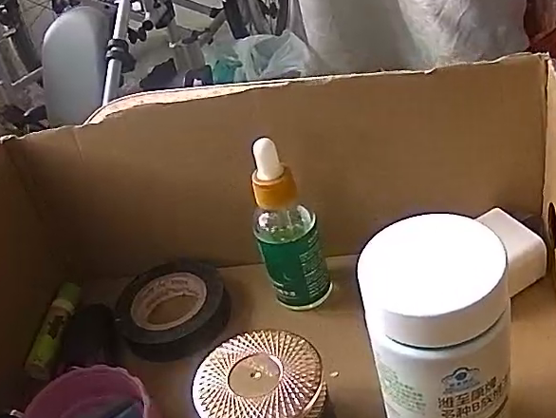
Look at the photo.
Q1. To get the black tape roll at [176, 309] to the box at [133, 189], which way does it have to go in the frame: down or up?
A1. up

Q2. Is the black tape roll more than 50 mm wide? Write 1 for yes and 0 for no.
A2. 1

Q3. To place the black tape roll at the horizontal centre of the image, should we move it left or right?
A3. right

